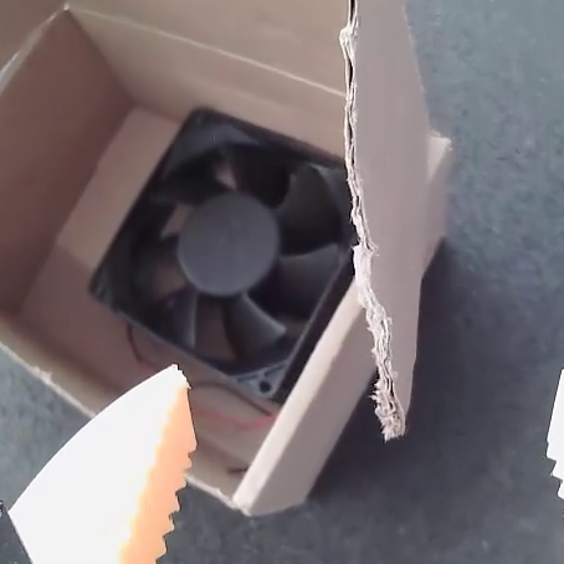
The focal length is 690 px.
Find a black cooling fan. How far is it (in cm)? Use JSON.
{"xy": [227, 259], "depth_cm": 25.8}
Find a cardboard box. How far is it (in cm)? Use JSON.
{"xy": [98, 57], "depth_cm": 27.2}
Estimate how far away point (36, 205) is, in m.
0.280
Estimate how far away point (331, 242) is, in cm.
26.1
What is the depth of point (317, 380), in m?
0.188
